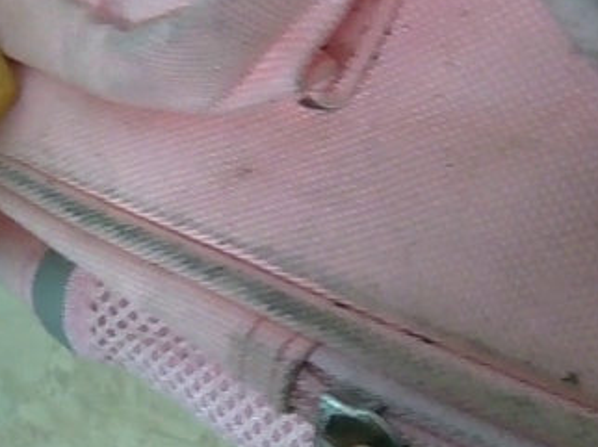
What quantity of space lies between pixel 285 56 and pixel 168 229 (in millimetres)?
30

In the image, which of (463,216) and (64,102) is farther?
(64,102)

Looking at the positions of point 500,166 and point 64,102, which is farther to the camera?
point 64,102

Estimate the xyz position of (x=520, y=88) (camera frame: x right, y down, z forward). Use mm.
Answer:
(24, -14, 79)

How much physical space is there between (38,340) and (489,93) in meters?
0.334

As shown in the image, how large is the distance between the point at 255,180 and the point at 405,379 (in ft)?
0.107

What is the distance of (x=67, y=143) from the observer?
0.110m

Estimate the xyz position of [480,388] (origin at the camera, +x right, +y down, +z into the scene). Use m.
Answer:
(0.020, 0.019, 0.080)

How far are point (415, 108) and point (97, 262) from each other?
51 mm

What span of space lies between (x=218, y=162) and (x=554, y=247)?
45 mm

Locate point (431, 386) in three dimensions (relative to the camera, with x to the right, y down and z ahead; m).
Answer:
(0.015, 0.019, 0.082)

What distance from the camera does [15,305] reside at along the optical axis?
391 millimetres

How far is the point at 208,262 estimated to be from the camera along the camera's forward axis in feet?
0.328

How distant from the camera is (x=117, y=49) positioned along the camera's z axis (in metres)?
0.098

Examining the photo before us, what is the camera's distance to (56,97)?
0.111 m

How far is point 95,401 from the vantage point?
0.320m

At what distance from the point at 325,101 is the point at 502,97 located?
0.072 ft

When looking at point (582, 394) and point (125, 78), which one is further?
point (125, 78)

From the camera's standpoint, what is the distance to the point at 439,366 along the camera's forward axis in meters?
0.083

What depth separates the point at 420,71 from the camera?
0.086 meters

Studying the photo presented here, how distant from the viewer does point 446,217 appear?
0.083 meters
